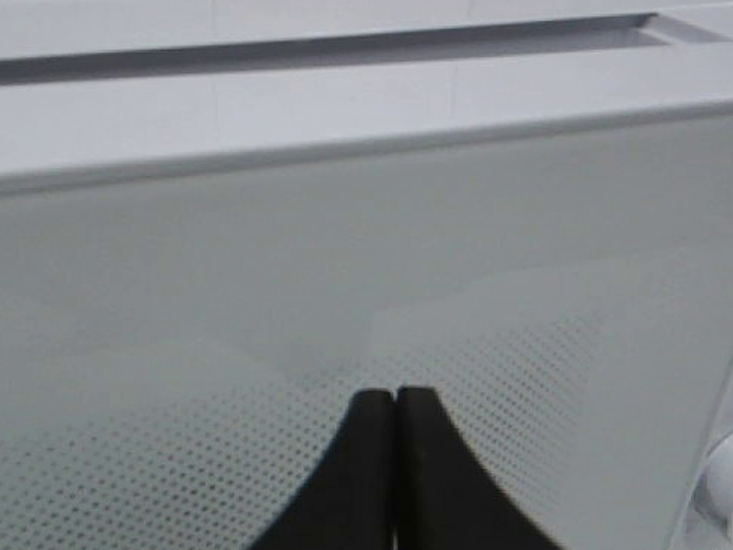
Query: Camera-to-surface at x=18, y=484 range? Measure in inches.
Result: 5 inches.
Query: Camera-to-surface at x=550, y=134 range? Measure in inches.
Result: 5 inches.
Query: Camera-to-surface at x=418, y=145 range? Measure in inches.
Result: 5 inches.
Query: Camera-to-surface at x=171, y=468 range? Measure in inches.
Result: 5 inches.
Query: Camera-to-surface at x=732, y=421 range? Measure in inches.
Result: 10 inches.
